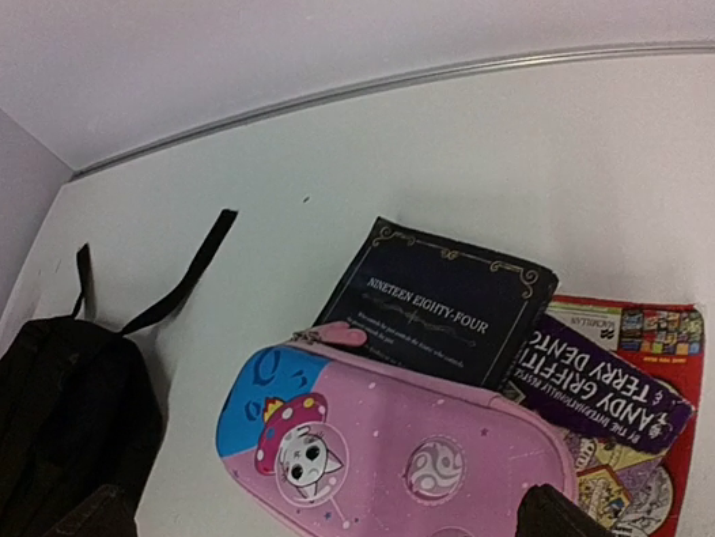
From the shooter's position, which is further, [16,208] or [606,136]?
[16,208]

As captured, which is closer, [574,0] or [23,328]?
[574,0]

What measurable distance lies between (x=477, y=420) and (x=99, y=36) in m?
0.63

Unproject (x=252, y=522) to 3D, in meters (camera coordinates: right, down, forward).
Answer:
(-0.077, 0.189, 0.307)

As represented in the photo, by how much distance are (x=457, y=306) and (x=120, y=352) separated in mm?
304

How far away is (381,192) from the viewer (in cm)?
41.3

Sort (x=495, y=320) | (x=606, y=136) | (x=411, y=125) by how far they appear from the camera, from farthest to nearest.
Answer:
(x=411, y=125), (x=606, y=136), (x=495, y=320)

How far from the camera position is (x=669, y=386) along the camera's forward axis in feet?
0.72

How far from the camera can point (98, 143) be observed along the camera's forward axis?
2.375 feet

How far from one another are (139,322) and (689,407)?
18.99 inches

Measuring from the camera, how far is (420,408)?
214 millimetres

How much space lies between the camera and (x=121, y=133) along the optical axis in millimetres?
690

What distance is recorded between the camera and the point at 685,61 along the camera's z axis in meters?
0.34

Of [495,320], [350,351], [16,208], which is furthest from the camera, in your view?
[16,208]

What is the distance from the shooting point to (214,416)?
1.207 feet

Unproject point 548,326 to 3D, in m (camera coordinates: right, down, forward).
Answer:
(0.109, 0.033, 0.250)

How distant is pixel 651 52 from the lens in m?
0.37

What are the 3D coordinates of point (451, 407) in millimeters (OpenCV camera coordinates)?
(44, 64, 207)

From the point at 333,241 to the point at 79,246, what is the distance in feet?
1.44

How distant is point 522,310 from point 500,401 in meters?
0.07

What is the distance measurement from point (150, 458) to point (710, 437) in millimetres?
431

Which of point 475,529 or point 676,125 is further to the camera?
point 676,125

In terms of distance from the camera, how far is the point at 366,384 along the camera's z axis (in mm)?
240
